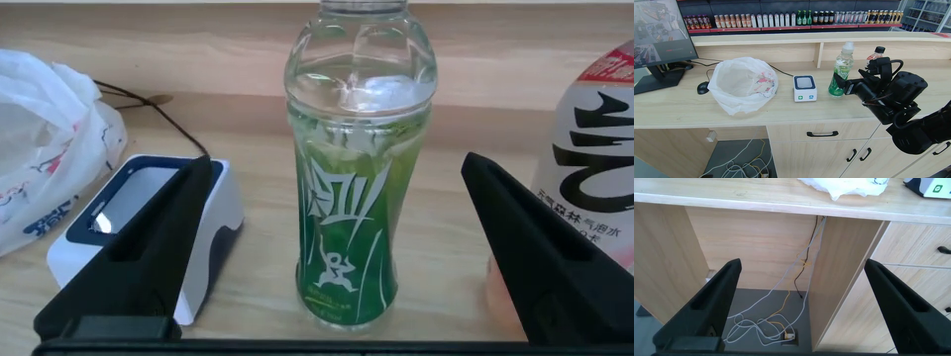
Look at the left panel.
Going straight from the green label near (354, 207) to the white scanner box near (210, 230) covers 5.0 in.
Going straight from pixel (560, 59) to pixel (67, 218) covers 24.8 in.
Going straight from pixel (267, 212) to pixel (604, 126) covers 10.3 in.
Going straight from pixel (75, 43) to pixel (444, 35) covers 24.2 in.
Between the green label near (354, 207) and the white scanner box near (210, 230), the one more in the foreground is the green label.
